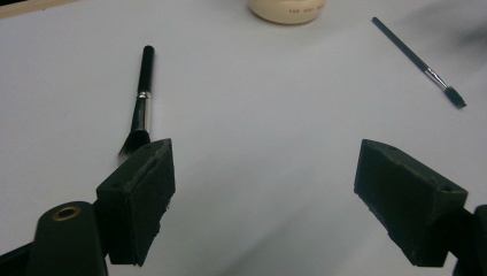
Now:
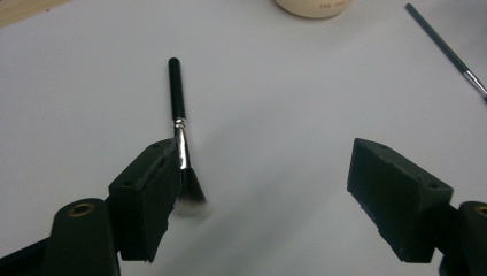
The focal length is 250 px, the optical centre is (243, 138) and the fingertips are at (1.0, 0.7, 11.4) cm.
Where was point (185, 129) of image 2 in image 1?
[148, 101]
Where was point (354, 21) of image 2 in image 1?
[324, 28]
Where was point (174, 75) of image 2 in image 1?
[146, 58]
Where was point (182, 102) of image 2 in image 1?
[149, 80]
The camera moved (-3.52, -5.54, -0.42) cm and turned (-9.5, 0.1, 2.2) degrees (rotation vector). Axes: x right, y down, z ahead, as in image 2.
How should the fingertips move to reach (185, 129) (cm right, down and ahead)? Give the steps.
In image 1: (148, 101)
Lens distortion: small
Without the rotation = (148, 101) rotated by (9.5, -0.1, -2.2) degrees = (142, 61)
Parallax in y = 61 - 129 = -68 px
Pixels from centre = 61 - 138 = -77 px
Depth = (focal length * move down - pixels from centre * move ahead) / parallax = (250 * (-5.54) - (-77) * (-0.42)) / (-68) = (-1385 - 32.34) / (-68) = -1417.34 / (-68) = 20.8 cm
Right of the camera = (x - centre x) * depth / focal length = (185 - 243) * 20.8 / 250 = -4.8 cm
Down from the camera = (y - centre y) * depth / focal length = (129 - 138) * 20.8 / 250 = -0.7 cm
Offset = (right, down, depth) - fingertips = (-4.8, -0.7, 20.8) - (1.0, 0.7, 11.4) = (-5.8, -1.4, 9.4) cm
Between the fingers? no
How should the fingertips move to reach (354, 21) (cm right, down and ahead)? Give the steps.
In image 1: (324, 28)
Lens distortion: small
Without the rotation = (324, 28) rotated by (9.5, -0.1, -2.2) degrees = (326, -29)
Parallax in y = -29 - 21 = -50 px
Pixels from centre = -29 - 138 = -167 px
Depth = (focal length * move down - pixels from centre * move ahead) / parallax = (250 * (-5.54) - (-167) * (-0.42)) / (-50) = (-1385 - 70.14) / (-50) = -1455.14 / (-50) = 29.1 cm
Right of the camera = (x - centre x) * depth / focal length = (354 - 243) * 29.1 / 250 = 12.9 cm
Down from the camera = (y - centre y) * depth / focal length = (21 - 138) * 29.1 / 250 = -13.6 cm
Offset = (right, down, depth) - fingertips = (12.9, -13.6, 29.1) - (1.0, 0.7, 11.4) = (11.9, -14.3, 17.7) cm
Between the fingers? no
